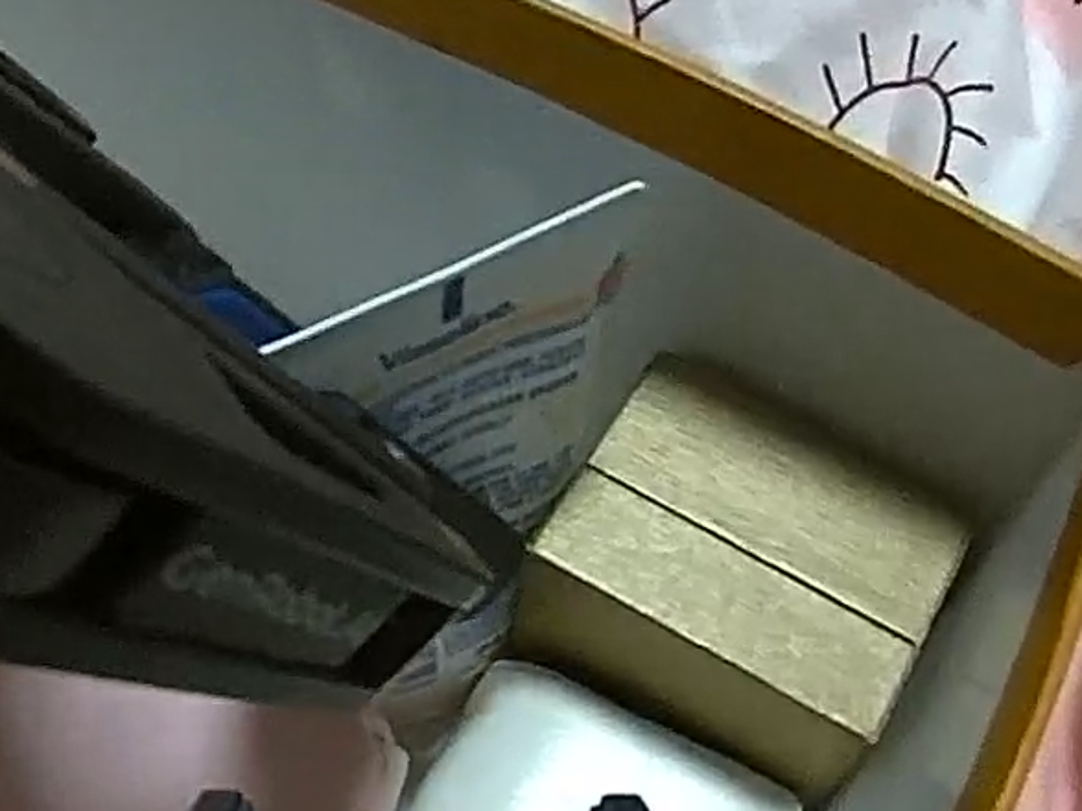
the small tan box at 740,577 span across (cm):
6
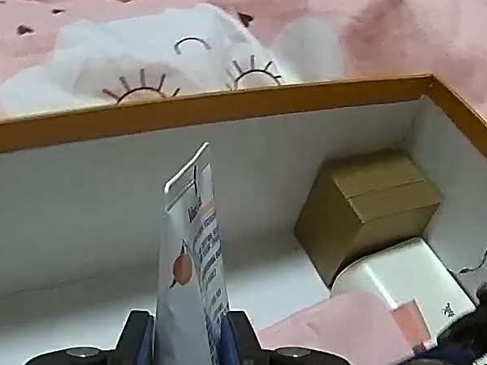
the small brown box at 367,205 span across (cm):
6
